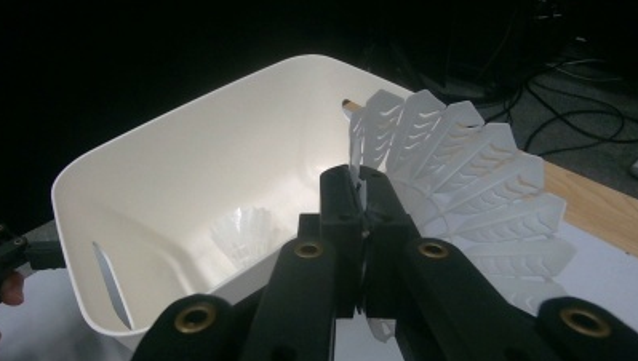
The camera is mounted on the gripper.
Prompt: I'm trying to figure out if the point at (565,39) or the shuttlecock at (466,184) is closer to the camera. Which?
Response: shuttlecock at (466,184)

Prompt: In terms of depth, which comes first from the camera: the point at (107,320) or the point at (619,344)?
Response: point at (619,344)

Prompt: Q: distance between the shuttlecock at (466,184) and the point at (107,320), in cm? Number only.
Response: 19.1

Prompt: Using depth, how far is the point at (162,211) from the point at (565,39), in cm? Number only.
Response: 205.7

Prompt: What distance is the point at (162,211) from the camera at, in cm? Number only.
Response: 33.9

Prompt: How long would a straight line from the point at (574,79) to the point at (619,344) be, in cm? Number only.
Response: 199.4

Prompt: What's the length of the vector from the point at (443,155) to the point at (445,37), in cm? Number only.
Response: 138.4

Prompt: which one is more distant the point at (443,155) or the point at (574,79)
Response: point at (574,79)

